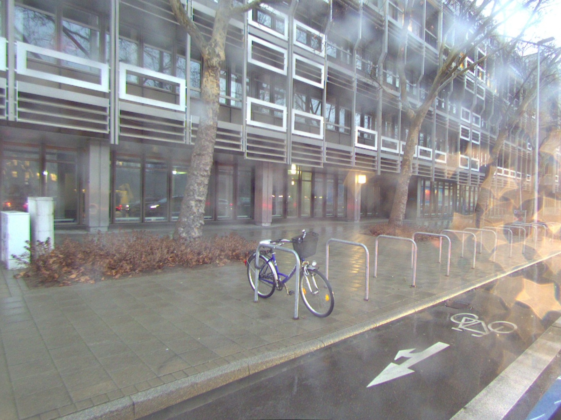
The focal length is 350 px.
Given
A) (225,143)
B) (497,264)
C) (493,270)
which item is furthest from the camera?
(225,143)

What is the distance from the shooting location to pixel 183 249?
756 centimetres

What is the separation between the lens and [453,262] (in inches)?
352

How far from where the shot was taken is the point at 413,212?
26887 mm

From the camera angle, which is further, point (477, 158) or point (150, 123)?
point (477, 158)

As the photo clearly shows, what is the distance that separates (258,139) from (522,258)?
33.3ft

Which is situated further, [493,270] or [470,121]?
[470,121]

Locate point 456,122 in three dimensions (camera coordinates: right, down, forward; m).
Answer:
(15.73, -7.50, 30.55)

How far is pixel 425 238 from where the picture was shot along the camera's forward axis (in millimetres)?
13912

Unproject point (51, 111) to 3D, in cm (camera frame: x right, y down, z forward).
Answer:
(-699, -292, 1081)

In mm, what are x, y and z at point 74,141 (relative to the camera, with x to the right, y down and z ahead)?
(-7549, -2410, 12945)

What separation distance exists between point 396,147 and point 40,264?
22.4 m

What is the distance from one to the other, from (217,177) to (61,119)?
8167 millimetres

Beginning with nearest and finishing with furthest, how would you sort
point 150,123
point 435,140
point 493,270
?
point 493,270 → point 150,123 → point 435,140

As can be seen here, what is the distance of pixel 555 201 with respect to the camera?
48.9 m

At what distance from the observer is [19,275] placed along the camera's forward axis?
5961mm

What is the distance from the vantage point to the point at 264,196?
1695cm

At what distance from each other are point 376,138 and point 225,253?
15.3 meters

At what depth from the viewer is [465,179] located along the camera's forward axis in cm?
2975

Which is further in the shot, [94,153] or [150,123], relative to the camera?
[150,123]

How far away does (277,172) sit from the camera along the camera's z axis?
21.6 metres

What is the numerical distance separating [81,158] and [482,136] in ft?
108

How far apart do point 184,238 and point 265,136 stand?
29.7 feet
